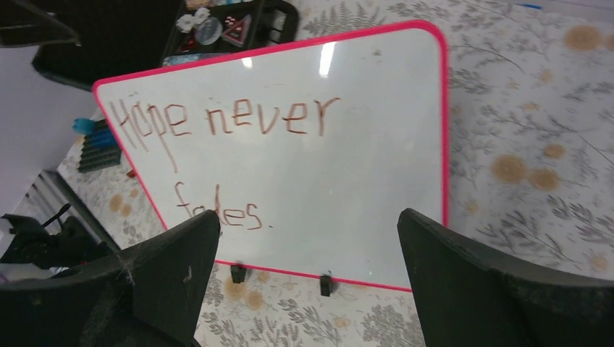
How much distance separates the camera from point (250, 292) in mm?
493

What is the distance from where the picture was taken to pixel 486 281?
75mm

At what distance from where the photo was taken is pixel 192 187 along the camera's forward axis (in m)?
0.427

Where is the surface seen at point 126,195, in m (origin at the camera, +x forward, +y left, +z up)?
(0.660, 0.390, -0.039)

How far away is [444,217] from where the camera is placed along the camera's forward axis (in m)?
0.310

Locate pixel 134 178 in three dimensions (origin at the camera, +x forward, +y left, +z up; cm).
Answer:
(66.5, 37.6, -0.2)

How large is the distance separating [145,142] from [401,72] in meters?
0.335

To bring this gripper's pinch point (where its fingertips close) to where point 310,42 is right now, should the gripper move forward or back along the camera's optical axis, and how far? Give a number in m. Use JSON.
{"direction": "forward", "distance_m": 0.121}

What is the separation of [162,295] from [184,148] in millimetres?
329

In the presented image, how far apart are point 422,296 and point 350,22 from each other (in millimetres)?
550

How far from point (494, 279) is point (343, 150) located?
24.7cm

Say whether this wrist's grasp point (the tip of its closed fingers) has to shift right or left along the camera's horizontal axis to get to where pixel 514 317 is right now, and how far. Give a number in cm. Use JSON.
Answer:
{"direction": "right", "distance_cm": 4.4}

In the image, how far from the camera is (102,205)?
0.681 m

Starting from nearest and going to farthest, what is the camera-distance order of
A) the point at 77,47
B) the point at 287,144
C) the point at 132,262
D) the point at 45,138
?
the point at 132,262 → the point at 287,144 → the point at 77,47 → the point at 45,138

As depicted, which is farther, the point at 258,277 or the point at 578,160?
the point at 258,277

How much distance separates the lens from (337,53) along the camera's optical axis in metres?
0.266

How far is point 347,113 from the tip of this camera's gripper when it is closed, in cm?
16.6

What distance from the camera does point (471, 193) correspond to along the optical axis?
412mm

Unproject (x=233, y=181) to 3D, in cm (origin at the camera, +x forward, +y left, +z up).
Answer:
(39.2, 9.6, -0.6)

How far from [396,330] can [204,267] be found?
1.161 feet

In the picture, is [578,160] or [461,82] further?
[461,82]

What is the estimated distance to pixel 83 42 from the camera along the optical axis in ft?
2.005

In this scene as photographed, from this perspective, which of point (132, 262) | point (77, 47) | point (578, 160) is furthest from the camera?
point (77, 47)

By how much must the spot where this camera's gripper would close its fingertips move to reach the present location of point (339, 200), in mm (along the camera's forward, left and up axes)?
(199, -34, -8)

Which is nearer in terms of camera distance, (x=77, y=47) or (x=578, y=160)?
(x=578, y=160)

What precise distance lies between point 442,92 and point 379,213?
0.142m

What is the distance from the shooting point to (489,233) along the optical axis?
39.1 cm
